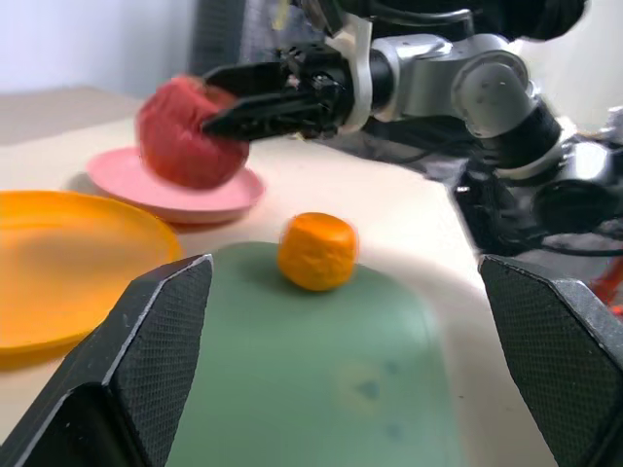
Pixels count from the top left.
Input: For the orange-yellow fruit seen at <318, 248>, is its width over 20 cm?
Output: no
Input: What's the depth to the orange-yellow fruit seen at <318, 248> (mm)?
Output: It's 307 mm away.
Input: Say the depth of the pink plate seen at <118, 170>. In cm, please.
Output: The pink plate seen at <118, 170> sits about 43.3 cm away.
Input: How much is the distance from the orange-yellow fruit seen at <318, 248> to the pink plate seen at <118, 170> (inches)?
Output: ~10.6 in
